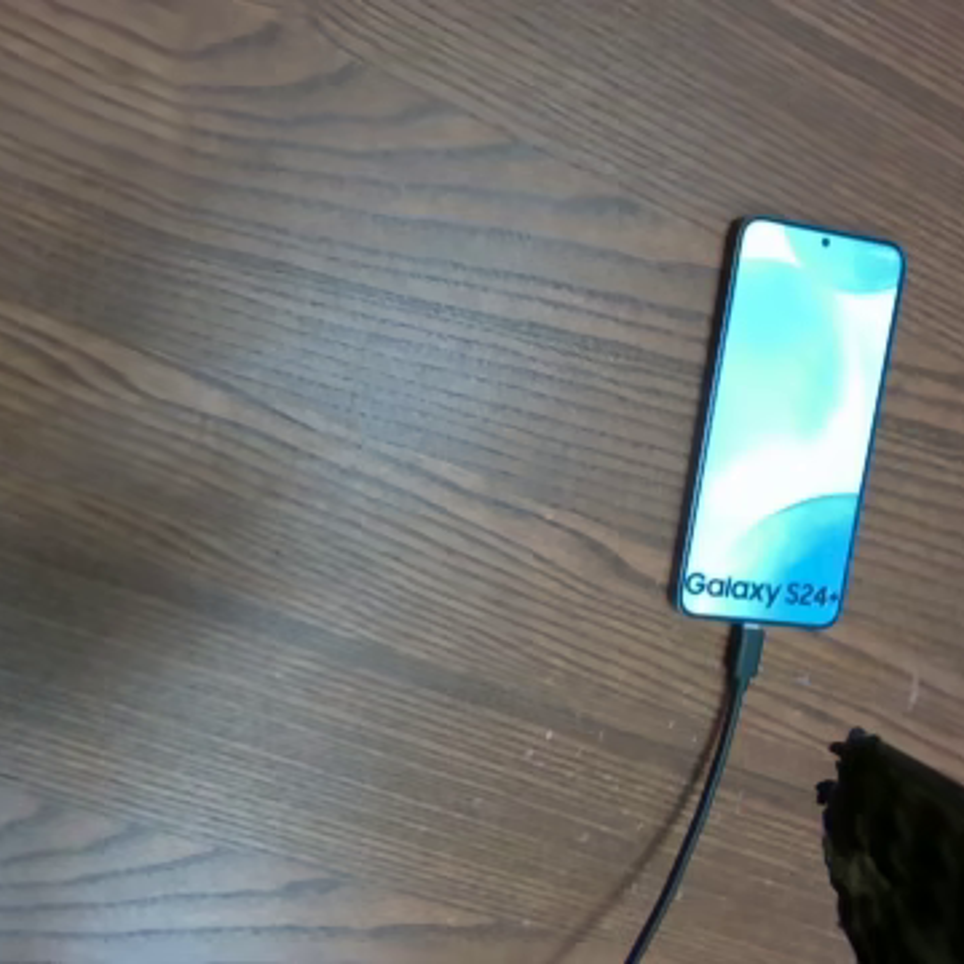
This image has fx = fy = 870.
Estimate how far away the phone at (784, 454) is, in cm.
34.0
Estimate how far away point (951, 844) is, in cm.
7.5
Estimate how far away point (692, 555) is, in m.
0.341
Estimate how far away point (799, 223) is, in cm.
33.3
